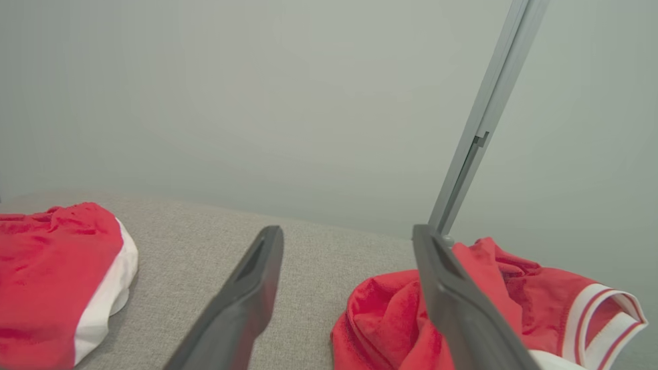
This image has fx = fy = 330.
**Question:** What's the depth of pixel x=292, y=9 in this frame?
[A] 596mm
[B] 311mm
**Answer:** [A] 596mm

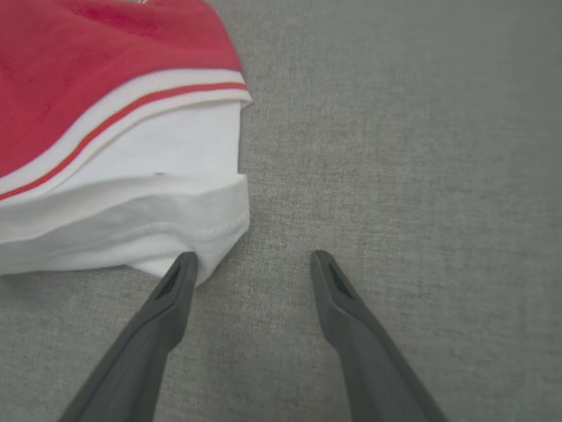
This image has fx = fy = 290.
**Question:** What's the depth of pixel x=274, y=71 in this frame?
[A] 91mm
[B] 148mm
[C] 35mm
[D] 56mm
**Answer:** [B] 148mm

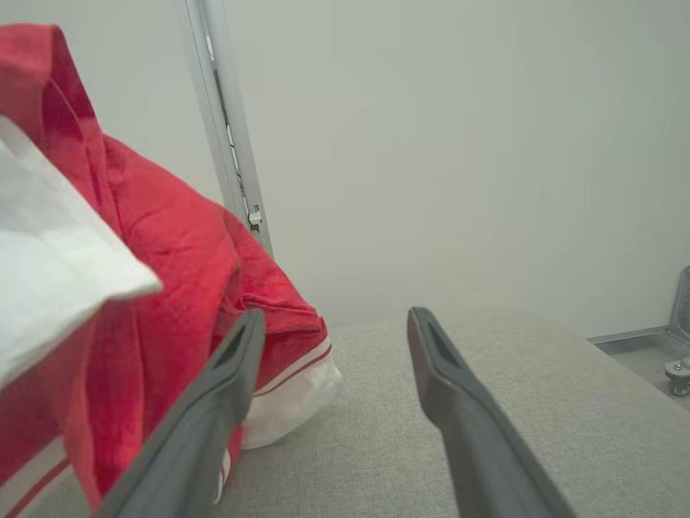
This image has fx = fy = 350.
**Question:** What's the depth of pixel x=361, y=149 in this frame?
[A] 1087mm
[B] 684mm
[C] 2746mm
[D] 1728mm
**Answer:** [B] 684mm

